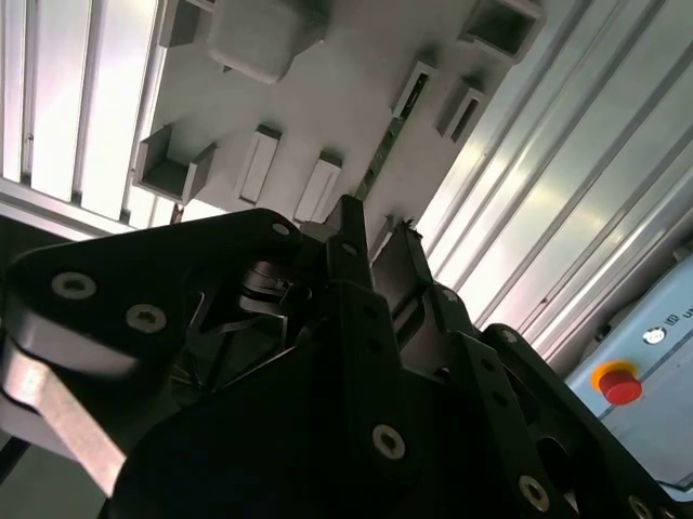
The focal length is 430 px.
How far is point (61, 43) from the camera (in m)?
0.284
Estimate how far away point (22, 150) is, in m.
0.326
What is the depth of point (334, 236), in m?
0.122
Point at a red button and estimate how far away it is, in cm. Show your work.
Location: (619, 386)
Edges: (607, 373), (632, 401)
Size in pixels = sqrt((632 - 607)^2 + (401 - 373)^2) = 38 px
True size ≈ 3.1 cm
Distance = focal length * true size / size in pixels = 430 * 3.1 / 38 = 35.1 cm
